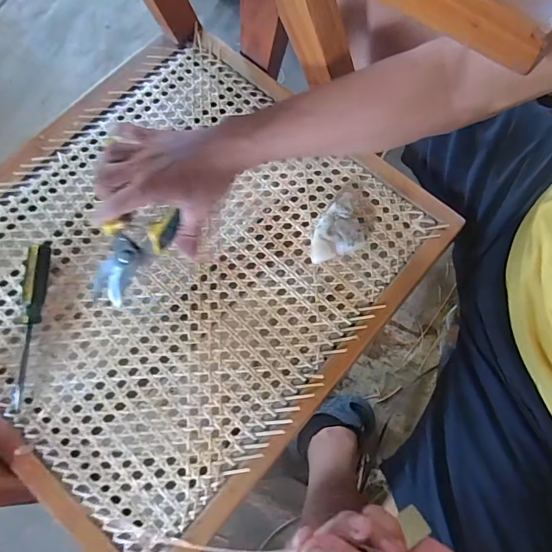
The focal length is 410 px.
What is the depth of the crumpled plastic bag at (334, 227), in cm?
47.9
